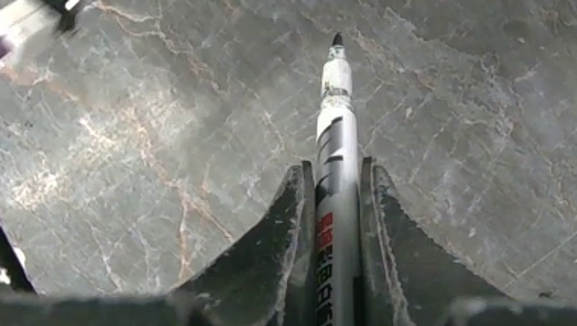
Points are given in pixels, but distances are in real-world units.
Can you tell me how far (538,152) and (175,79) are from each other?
204 millimetres

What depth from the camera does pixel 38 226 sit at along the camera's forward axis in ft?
1.24

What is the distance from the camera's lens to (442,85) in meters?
0.35

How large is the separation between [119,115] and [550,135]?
23.8cm

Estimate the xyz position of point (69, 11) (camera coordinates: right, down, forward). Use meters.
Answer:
(-0.089, -0.062, 0.272)

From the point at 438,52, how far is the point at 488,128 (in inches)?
1.96

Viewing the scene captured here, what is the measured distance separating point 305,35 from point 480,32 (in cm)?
9.7

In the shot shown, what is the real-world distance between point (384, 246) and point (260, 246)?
18 millimetres

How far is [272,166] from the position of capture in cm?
36.2

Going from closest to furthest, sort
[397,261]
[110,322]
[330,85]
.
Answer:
[110,322], [397,261], [330,85]

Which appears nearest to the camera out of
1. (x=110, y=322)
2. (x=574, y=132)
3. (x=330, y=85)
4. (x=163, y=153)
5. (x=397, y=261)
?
(x=110, y=322)

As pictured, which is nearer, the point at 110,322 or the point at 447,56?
the point at 110,322

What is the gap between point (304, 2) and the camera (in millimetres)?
365

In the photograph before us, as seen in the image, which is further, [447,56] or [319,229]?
[447,56]

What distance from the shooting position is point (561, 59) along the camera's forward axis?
1.129 feet

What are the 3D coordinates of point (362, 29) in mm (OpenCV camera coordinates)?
(42, -75, 360)

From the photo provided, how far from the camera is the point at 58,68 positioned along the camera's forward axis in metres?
0.38

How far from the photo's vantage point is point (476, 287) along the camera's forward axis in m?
0.08

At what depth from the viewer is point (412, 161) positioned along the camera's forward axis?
0.35 meters

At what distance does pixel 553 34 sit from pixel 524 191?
0.291 ft

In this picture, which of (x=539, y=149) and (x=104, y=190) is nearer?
(x=539, y=149)

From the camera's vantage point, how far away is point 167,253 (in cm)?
36.7

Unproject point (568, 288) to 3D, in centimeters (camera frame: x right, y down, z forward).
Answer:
(14.7, 6.6, 33.8)
